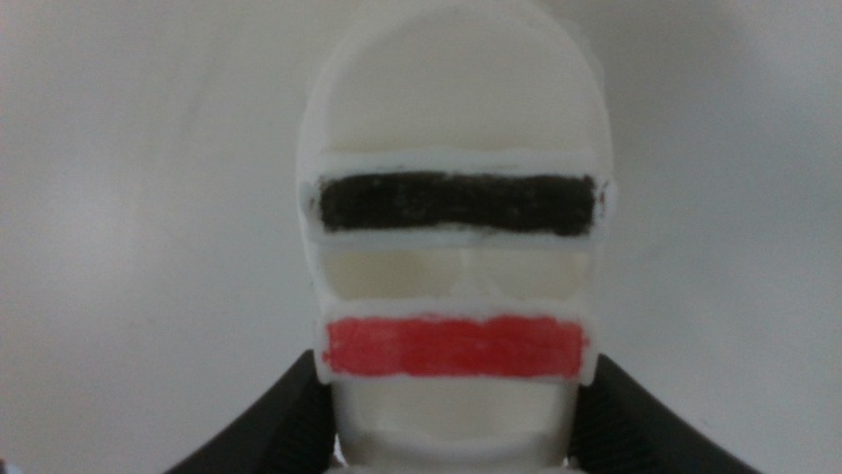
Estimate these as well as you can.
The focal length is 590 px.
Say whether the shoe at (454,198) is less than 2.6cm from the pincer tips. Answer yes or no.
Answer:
no
